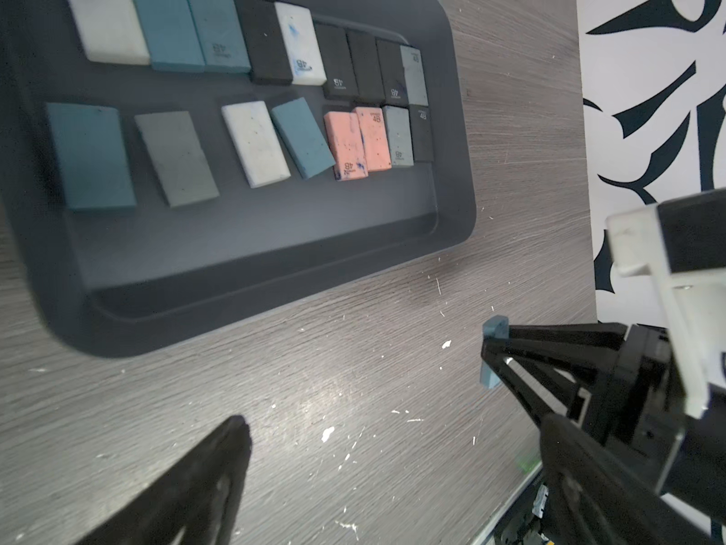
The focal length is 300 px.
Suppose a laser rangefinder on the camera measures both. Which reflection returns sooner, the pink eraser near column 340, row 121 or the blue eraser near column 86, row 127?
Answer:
the blue eraser
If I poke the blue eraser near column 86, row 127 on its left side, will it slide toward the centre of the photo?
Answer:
yes
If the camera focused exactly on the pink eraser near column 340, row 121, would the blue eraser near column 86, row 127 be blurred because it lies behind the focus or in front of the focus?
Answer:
in front of the focus
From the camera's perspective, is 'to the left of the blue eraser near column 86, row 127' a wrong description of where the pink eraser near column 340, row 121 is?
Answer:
yes
